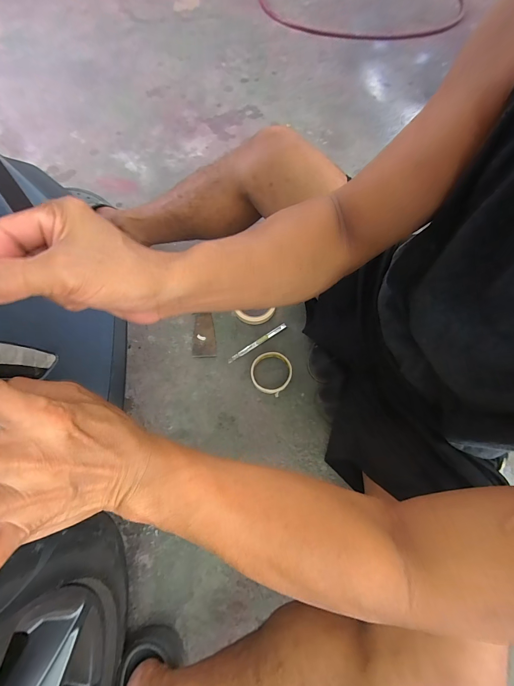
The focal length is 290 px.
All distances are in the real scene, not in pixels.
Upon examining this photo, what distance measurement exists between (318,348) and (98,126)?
0.95 m

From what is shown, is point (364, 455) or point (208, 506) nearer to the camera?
point (208, 506)

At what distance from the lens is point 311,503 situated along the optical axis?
221 millimetres

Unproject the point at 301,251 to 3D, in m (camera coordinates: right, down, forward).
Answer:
(0.044, -0.090, 0.291)

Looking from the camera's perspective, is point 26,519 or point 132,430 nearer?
point 26,519

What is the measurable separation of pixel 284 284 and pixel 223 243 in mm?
74

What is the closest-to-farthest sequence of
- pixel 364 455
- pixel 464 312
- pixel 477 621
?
pixel 477 621
pixel 464 312
pixel 364 455

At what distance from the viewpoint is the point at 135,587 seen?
0.49 metres

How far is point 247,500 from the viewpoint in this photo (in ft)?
0.72

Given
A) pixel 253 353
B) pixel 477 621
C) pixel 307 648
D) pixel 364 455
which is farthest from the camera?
pixel 253 353

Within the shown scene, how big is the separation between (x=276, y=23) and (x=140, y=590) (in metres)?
1.86

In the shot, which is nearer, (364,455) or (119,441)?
(119,441)

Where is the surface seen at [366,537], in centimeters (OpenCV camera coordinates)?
(7.6, 13.5, 20.4)

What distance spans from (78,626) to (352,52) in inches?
66.82

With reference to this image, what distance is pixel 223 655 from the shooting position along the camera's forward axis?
389 mm

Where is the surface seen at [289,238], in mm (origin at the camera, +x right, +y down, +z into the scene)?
(31, -99, 278)

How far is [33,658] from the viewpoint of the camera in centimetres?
29.1

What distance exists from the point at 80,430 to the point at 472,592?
0.25 meters

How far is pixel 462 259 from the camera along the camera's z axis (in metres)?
0.25

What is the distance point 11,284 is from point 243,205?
44.9cm

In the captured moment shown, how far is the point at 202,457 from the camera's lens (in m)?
0.23

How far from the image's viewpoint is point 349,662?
0.31 m

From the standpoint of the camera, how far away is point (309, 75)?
1029 millimetres
